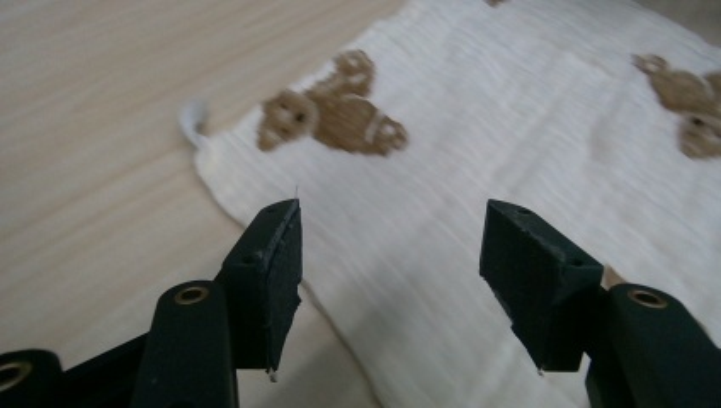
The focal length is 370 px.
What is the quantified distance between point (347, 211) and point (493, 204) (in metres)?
0.07

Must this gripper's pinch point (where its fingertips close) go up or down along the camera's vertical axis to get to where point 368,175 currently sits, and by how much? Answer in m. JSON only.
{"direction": "up", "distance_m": 0.020}

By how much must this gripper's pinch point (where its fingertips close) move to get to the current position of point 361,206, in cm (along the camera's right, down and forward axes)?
(-0.9, -0.6, 4.7)

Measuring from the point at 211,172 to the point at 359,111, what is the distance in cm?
7.7

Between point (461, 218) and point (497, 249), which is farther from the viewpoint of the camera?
point (461, 218)

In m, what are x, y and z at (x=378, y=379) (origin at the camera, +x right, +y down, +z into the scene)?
(0.006, 0.060, 0.127)

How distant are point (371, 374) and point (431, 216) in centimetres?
6.8

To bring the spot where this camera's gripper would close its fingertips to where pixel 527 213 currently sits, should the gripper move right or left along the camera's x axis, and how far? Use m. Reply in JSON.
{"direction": "right", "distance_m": 0.032}

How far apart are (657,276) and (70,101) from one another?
0.920ft

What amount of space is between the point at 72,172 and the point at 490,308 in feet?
0.61

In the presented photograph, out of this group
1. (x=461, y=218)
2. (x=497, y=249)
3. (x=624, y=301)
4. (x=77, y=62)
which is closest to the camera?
(x=624, y=301)

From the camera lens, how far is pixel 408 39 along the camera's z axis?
219 millimetres

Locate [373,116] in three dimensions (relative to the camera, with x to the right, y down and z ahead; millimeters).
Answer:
(6, -44, 187)

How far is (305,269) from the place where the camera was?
14.5 cm

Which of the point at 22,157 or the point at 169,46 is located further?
the point at 169,46

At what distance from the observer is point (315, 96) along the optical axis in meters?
0.19

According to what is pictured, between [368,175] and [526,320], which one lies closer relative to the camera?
[526,320]

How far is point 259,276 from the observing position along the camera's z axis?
70mm

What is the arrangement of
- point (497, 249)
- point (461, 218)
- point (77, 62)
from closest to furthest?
point (497, 249)
point (461, 218)
point (77, 62)

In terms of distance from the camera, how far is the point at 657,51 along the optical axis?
22.4cm

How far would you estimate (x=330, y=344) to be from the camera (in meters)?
0.13

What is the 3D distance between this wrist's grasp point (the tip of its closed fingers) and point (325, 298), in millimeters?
45

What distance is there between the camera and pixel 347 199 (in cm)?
16.2

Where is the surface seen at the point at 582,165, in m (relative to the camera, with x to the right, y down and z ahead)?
(0.106, -0.019, 0.176)

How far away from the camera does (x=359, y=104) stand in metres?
0.19

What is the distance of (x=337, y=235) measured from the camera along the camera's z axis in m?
0.15
